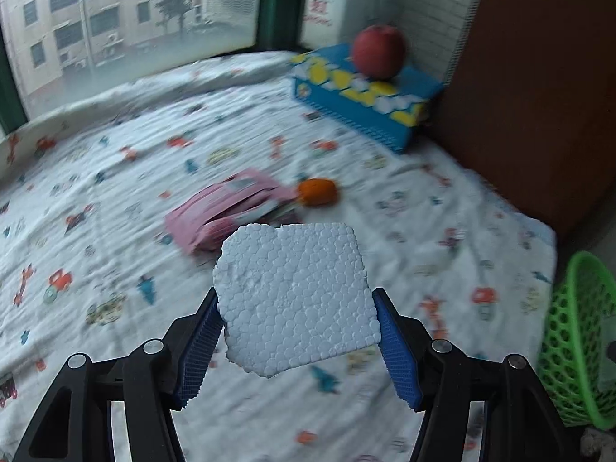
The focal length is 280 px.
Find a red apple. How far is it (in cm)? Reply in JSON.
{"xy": [380, 49], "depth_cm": 31.8}
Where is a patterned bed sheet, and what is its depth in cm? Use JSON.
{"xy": [69, 231], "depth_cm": 25.0}
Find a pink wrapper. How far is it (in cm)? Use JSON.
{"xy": [223, 212], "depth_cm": 26.4}
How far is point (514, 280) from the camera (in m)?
0.256
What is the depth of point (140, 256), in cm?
24.7
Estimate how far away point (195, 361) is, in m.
0.077
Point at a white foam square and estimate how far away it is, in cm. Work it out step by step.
Pixel: (295, 294)
Edges: (219, 311), (366, 275)
Size in pixels = √((366 − 219)² + (311 − 275)²) = 151 px
Physical size ≈ 6.3 cm
Depth = focal length × physical size / size in pixels = 280 × 6.3 / 151 = 11.7 cm
